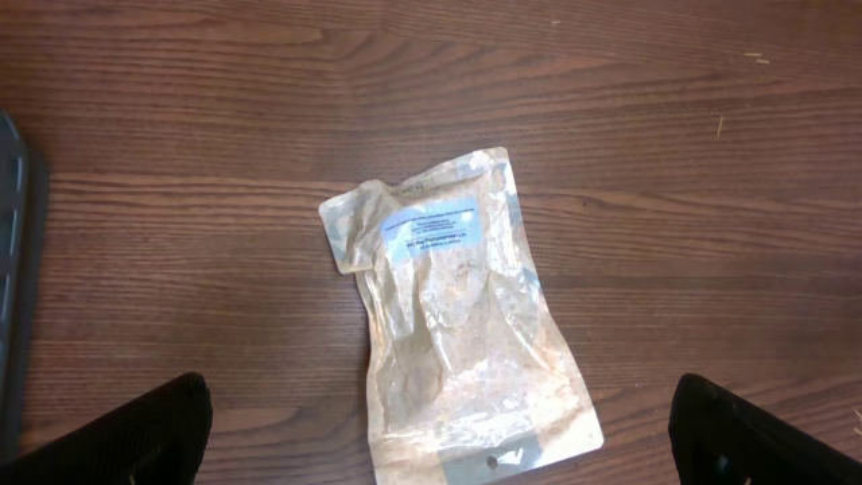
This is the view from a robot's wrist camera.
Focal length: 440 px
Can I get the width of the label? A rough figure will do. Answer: 0.03 m
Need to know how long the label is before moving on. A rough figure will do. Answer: 0.07 m
